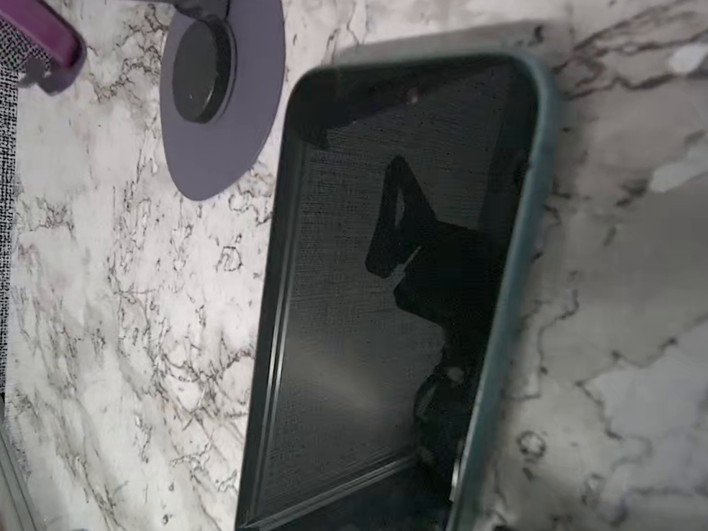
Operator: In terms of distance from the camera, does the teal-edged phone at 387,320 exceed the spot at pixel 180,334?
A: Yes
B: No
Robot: B
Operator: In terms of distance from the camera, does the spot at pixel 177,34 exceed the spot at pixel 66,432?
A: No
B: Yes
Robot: A
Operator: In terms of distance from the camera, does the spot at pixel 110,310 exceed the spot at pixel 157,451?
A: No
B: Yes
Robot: B
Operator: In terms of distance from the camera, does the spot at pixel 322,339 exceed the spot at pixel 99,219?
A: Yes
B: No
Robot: B
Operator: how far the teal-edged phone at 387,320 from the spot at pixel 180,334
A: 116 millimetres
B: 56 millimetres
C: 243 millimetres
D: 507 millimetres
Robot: A
